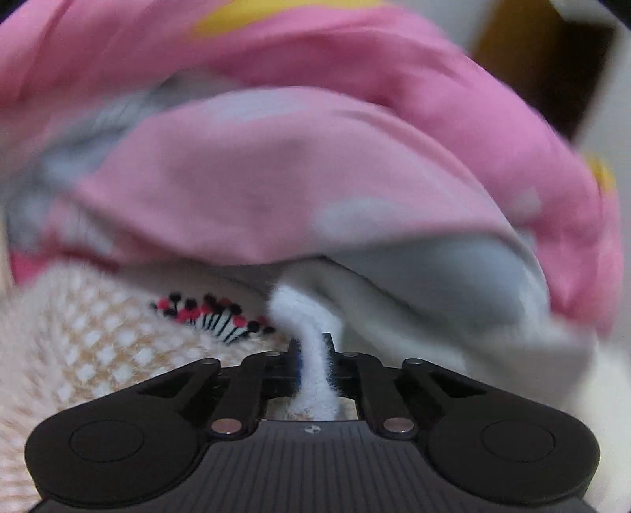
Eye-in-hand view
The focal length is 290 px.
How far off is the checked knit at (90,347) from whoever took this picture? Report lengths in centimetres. 14.4
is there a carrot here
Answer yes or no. No
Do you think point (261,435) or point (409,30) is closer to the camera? point (261,435)
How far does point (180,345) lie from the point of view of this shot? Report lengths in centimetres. 16.5
